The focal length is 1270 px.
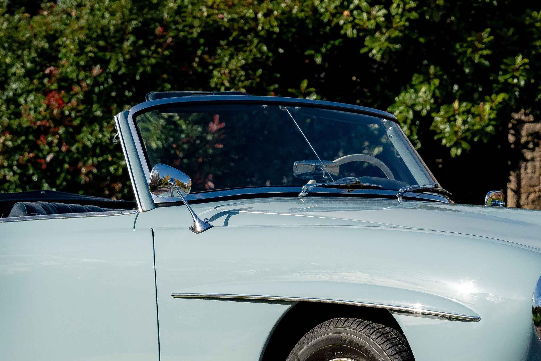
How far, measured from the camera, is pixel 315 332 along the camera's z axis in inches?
163

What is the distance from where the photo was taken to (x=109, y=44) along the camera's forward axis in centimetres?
1446

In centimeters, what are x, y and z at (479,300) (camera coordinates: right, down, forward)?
(62, 35, 374)

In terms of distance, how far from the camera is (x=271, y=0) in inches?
562

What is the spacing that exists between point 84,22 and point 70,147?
1.42 metres

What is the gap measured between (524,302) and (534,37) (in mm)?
10488

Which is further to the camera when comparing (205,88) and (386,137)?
(205,88)

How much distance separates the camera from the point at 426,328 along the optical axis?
383cm

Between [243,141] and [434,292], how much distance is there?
4.96 ft

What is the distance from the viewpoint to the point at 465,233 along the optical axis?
416 cm

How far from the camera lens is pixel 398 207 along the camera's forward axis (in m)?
4.79

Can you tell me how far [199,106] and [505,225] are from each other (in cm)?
148

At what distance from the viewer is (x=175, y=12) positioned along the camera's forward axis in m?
14.6

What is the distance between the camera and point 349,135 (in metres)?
5.43

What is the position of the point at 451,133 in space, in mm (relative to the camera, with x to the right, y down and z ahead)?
(1933, -500, 13563)

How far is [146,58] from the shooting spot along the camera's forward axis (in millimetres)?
14217

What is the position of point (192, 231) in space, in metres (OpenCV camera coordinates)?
(-0.28, 0.18, 4.63)

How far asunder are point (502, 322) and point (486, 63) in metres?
10.0

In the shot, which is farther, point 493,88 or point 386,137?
point 493,88

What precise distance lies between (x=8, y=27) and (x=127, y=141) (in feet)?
34.8
